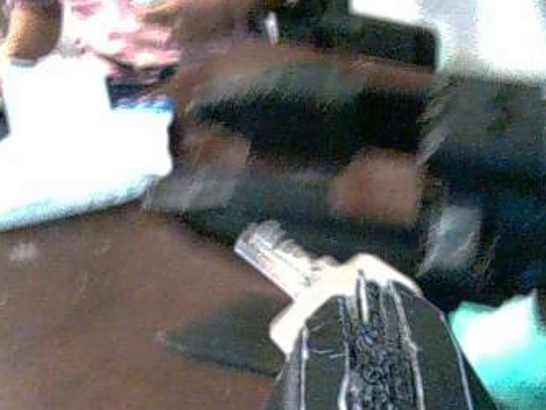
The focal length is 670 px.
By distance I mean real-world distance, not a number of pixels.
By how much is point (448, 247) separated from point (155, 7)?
88.6cm

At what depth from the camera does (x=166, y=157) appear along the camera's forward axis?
0.512m

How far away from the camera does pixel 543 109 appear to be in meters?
0.171

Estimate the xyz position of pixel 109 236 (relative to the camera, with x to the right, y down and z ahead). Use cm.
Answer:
(-11.6, 2.3, 48.0)

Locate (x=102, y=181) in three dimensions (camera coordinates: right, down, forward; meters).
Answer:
(-0.124, -0.016, 0.495)

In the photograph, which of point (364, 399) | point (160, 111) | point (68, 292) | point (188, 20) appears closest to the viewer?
point (364, 399)

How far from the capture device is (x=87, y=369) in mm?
371

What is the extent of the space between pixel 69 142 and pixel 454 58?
2.970ft

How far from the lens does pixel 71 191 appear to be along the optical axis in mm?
495

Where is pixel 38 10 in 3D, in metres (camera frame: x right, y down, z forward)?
(-0.384, -0.318, 1.118)

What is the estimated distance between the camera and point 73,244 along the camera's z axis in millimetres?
479

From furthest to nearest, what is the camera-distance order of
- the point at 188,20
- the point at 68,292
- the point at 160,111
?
the point at 188,20, the point at 160,111, the point at 68,292

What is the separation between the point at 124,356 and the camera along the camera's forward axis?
1.230ft

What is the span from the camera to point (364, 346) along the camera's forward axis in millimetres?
86

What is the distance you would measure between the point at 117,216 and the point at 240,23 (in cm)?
58.2

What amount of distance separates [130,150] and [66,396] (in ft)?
0.702

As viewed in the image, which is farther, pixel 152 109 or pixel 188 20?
pixel 188 20

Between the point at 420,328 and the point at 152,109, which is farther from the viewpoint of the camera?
the point at 152,109

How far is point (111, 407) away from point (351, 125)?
0.223 meters

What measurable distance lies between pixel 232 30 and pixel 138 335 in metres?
0.701

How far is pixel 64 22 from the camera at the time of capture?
1135 mm

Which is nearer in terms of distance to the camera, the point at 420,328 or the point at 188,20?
the point at 420,328

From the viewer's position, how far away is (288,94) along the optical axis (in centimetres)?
19.8
